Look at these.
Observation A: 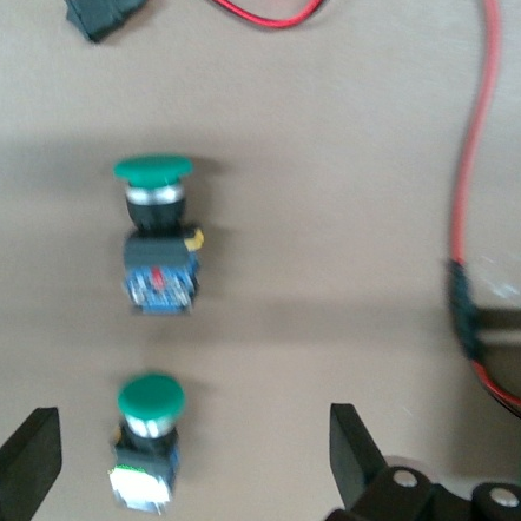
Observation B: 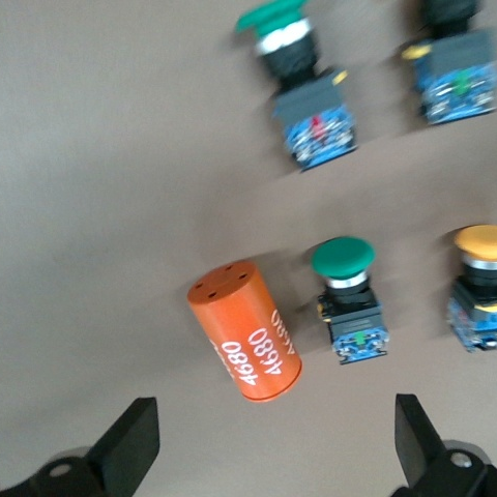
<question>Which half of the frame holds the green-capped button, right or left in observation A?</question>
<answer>left</answer>
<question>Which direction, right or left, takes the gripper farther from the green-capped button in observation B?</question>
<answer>left</answer>
